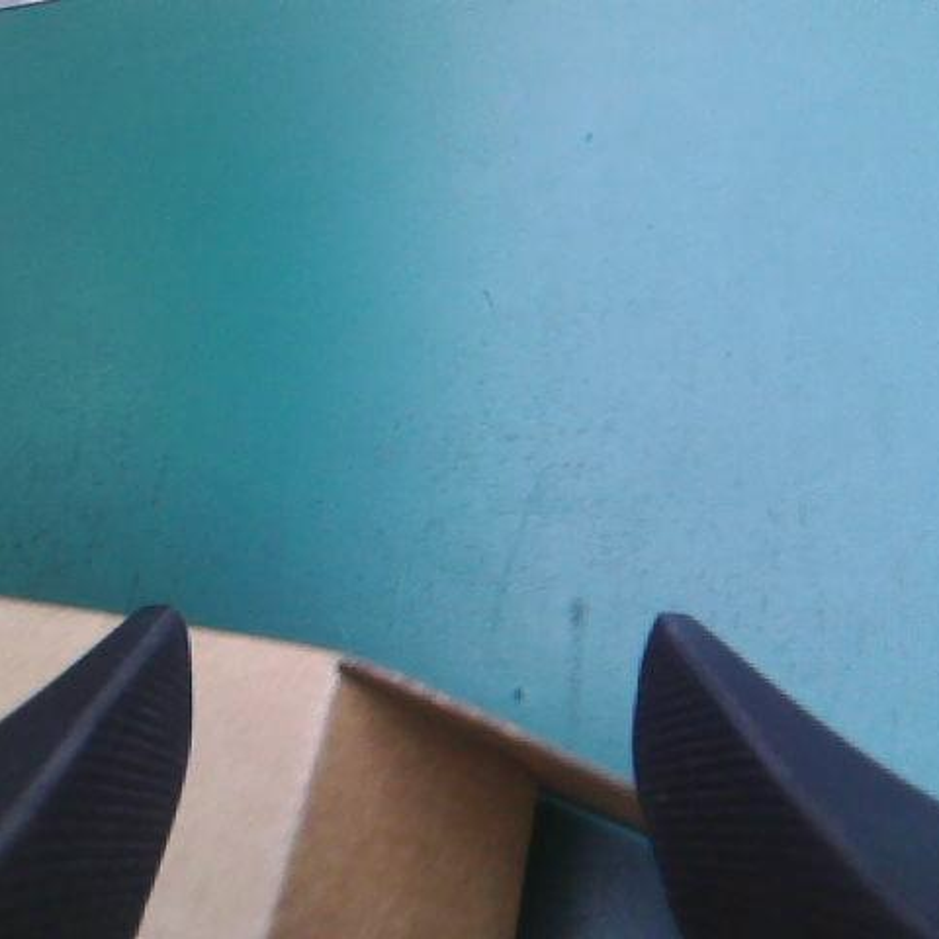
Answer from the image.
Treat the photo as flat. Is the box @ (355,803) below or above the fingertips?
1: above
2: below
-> 2: below
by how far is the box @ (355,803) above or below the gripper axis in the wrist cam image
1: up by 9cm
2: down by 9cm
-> 2: down by 9cm
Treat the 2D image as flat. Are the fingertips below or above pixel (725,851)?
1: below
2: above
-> 2: above
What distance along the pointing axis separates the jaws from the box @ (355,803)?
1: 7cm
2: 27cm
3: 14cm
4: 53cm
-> 1: 7cm
